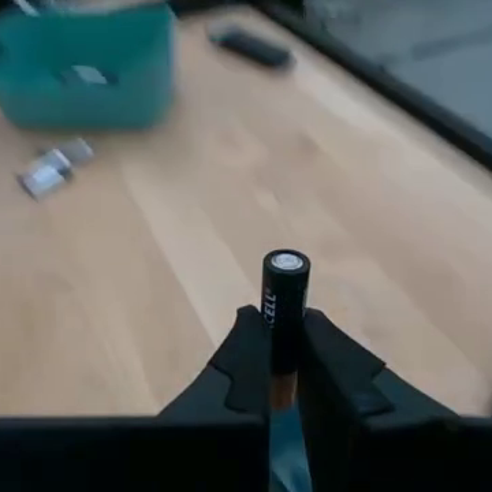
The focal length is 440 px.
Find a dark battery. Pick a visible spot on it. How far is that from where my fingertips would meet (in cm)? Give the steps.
Where the fingertips would meet: pixel (284, 323), depth ≈ 10.9 cm
Dark battery: pixel (286, 261), depth ≈ 9.8 cm
Forward = object depth - fingertip depth = 9.8 - 10.9 = -1.1 cm
Right of the fingertips ≈ -0.1 cm
Down from the fingertips ≈ -1.6 cm
Total distance = sqrt(forward^2 + right^2 + down^2) = sqrt((-1.1)^2 + (-0.1)^2 + (-1.6)^2) = 1.9 cm
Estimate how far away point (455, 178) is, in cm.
40.3
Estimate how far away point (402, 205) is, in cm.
38.3
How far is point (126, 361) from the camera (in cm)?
29.3
